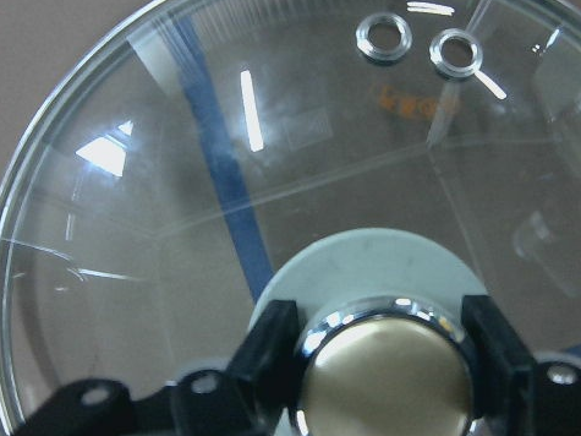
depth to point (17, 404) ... 209 mm
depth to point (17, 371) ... 211 mm
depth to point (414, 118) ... 191 mm
